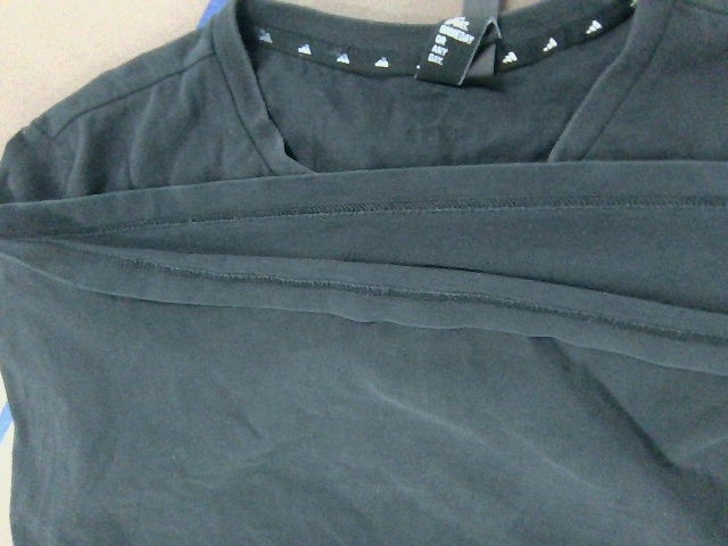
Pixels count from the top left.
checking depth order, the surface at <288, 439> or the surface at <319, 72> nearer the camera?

the surface at <319, 72>

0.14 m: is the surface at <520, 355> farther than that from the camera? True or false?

true

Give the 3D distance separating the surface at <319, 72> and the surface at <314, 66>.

approx. 0.003 m

